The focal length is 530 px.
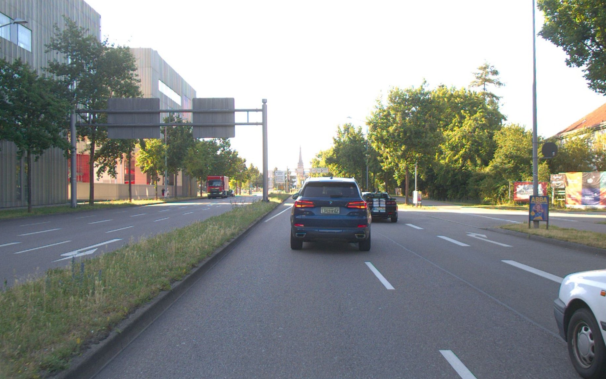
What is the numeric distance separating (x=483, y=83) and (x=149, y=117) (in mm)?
45652

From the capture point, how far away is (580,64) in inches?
631

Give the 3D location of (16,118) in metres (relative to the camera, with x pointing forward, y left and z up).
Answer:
(34.22, 18.33, 4.30)

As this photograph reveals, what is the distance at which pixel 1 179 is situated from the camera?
42965mm

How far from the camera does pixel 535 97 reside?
19.9m

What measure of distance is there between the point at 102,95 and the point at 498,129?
3859 centimetres

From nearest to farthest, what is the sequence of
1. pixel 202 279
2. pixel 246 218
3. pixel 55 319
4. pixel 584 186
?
pixel 55 319
pixel 202 279
pixel 246 218
pixel 584 186

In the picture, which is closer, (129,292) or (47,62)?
(129,292)

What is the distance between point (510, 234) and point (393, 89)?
27.3 metres

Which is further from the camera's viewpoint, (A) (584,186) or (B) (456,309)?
(A) (584,186)

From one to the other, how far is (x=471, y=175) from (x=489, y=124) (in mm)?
6803

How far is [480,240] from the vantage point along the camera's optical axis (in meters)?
16.0

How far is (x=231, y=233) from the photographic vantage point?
14.6 meters

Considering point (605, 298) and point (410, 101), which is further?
point (410, 101)

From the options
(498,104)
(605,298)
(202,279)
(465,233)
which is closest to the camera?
(605,298)

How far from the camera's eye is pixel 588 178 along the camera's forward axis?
37967 mm

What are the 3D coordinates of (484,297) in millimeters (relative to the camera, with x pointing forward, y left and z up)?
(7588, -2605, -1478)

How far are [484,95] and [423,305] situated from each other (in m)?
66.1

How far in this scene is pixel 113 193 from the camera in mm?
68654

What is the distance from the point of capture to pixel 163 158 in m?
70.6

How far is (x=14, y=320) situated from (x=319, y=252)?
26.6ft

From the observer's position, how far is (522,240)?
16.3 metres

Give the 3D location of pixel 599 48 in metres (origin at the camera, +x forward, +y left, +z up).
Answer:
(15.07, -8.53, 3.87)
